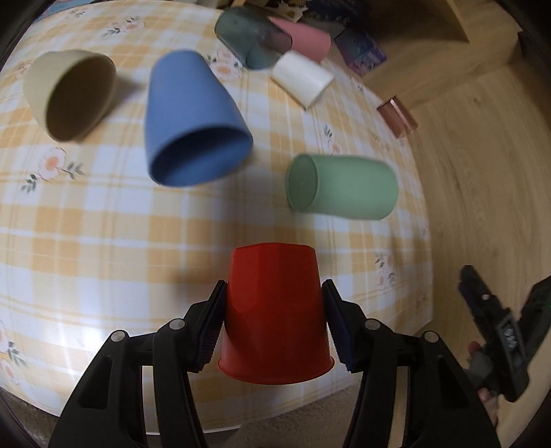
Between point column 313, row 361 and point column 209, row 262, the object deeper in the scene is point column 209, row 262.
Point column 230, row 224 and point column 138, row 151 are 10.0 cm apart.
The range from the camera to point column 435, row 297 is 39.4 cm.
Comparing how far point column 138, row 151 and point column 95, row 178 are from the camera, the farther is point column 138, row 151.
